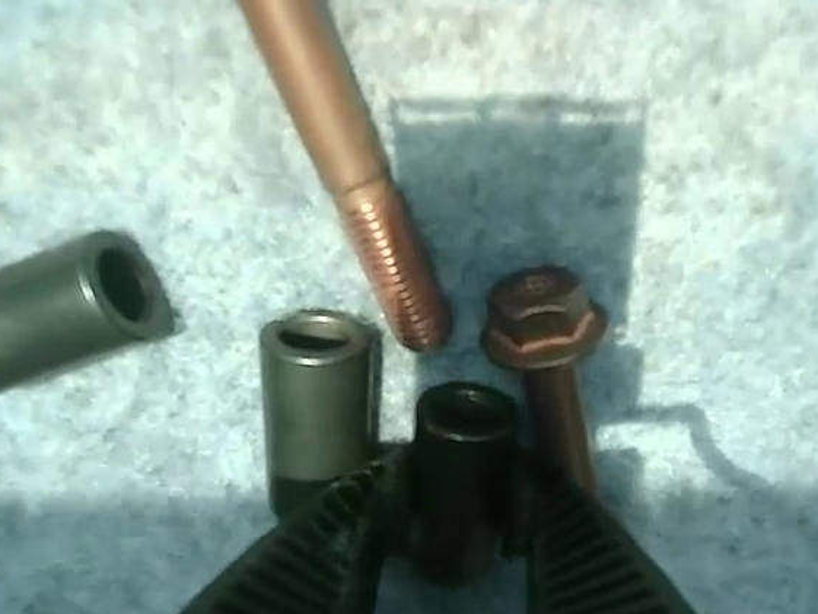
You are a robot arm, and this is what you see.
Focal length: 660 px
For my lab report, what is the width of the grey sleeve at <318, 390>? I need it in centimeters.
1.8 cm
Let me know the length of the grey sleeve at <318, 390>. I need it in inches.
1.2 in
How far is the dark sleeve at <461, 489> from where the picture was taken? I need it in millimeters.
109 mm
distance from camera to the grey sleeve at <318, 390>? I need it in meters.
0.101 m
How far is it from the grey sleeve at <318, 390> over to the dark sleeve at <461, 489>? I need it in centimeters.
2.9 cm
